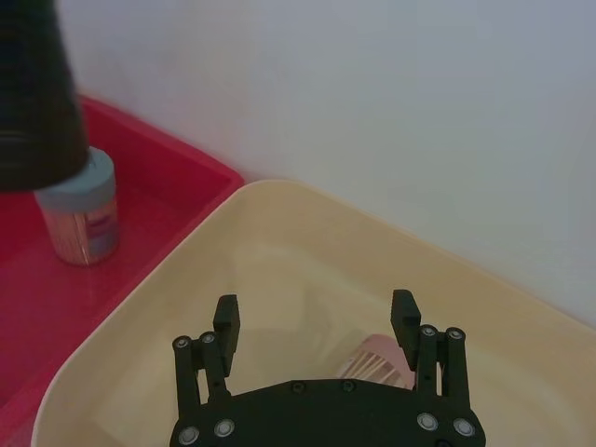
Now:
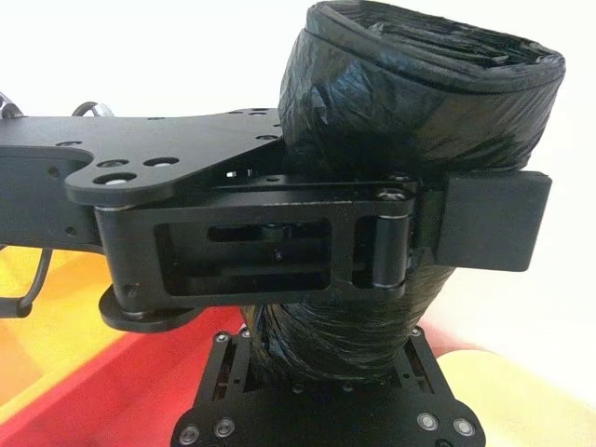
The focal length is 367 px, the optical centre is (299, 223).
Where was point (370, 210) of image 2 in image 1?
moved
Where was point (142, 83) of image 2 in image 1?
out of view
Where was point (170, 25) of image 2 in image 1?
out of view
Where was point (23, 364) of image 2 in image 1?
out of view
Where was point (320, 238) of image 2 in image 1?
moved
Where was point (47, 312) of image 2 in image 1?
out of view
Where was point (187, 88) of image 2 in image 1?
out of view
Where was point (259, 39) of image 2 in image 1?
out of view
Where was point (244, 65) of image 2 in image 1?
out of view
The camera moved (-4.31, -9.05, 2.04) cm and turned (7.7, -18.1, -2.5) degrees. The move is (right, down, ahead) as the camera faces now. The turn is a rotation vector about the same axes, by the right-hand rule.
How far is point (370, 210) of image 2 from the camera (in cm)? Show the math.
Match in image 1: it moved, so can't triangulate
Estimated depth ≈ 6.9 cm
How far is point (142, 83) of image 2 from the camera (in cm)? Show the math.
Match in image 1: out of view, so can't triangulate
Estimated depth ≈ 36.5 cm
